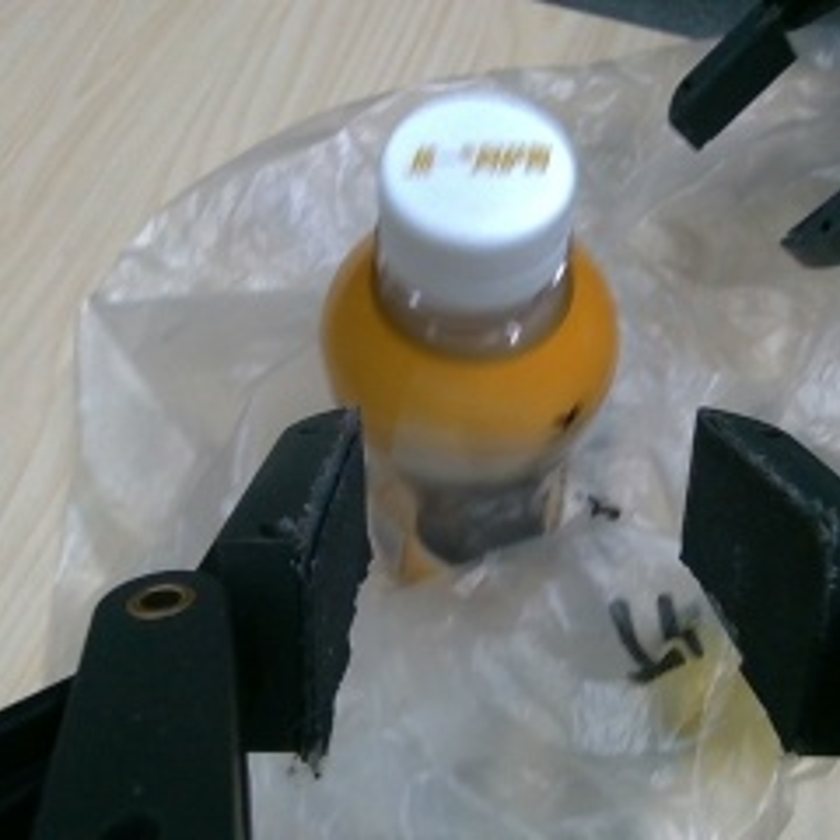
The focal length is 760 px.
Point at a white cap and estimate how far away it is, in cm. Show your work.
Position in the image: (481, 159)
Endpoints: (477, 92), (477, 309)
Size in pixels = 309 - 92 = 217 px
Actual size ~ 3.3 cm
Depth = focal length * actual size / size in pixels = 760 * 3.3 / 217 = 11.6 cm
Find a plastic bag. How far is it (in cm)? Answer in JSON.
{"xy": [551, 712], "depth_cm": 18.6}
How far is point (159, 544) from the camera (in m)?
0.240
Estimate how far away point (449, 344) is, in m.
0.128
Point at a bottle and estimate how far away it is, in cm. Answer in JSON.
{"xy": [470, 313], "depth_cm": 12.1}
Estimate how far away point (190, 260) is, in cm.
25.9
